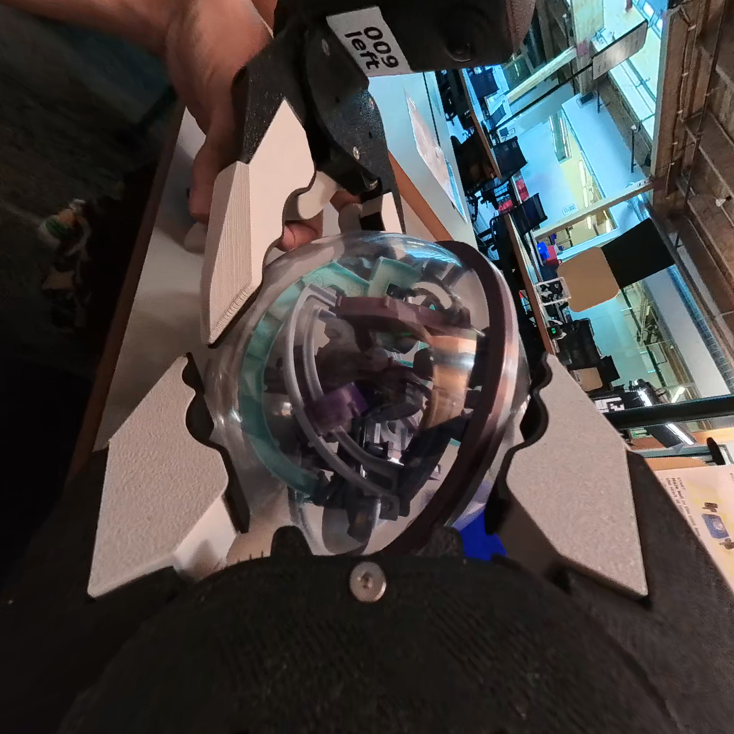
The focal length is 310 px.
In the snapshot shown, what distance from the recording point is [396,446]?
107 mm

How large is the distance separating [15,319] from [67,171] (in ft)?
1.412

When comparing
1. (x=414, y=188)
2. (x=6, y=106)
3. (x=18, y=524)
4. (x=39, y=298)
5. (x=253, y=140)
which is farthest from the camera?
(x=6, y=106)

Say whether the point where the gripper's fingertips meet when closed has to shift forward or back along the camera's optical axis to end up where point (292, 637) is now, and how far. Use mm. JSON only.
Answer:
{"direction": "back", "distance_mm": 109}

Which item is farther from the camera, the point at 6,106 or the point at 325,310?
the point at 6,106

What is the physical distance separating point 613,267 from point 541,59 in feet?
17.983

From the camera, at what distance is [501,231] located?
2223mm

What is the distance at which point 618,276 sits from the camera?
1.683 metres

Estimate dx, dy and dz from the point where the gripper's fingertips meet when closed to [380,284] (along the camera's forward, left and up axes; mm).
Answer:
(-31, -6, 18)

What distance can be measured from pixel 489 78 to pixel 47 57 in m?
4.587

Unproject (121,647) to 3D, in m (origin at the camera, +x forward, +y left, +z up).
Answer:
(0.046, 0.036, -0.042)

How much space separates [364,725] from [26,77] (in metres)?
1.372

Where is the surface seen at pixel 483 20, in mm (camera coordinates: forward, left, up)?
(120, -45, 135)

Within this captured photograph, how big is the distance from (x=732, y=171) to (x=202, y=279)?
281.41 inches

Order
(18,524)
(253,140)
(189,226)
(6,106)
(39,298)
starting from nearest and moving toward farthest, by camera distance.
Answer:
(253,140), (18,524), (189,226), (39,298), (6,106)

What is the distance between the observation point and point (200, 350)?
0.186 m

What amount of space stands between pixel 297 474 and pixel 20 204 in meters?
1.040

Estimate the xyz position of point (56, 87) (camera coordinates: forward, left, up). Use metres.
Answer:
(0.826, 0.832, 0.749)

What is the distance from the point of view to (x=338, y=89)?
14.9 centimetres

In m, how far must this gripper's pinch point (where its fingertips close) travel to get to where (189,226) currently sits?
0.149

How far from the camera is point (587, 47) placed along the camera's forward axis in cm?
463.0

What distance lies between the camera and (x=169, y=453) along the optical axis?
7.6 cm

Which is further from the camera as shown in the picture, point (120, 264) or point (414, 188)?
point (414, 188)

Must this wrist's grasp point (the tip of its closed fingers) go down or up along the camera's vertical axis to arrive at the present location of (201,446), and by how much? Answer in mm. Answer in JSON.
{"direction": "down", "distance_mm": 35}

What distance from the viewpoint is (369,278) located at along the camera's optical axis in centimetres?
12.3

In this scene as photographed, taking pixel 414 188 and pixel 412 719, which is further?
pixel 414 188

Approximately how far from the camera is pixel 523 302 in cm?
209.3
